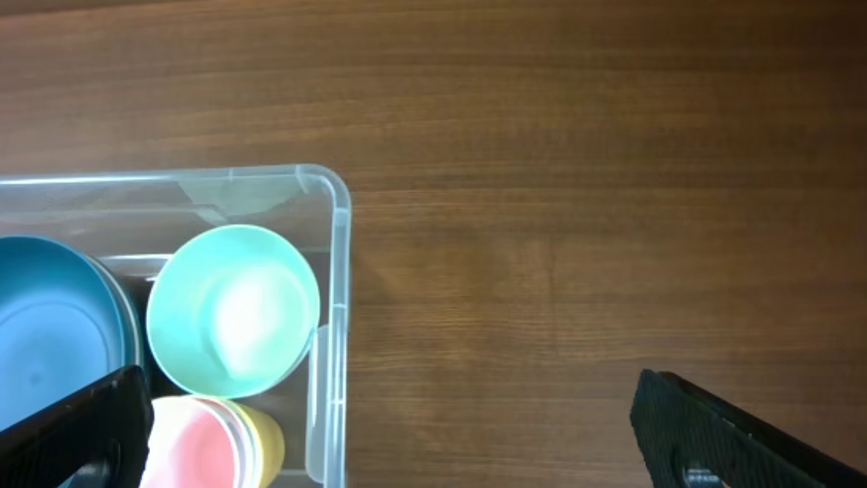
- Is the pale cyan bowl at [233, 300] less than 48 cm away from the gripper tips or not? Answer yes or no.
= yes
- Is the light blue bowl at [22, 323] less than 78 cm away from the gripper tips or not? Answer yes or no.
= yes
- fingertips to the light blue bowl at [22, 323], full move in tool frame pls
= left 30.1 cm, down 17.5 cm and forward 24.6 cm
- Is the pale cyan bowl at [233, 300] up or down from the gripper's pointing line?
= down
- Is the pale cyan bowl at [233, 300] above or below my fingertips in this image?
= above
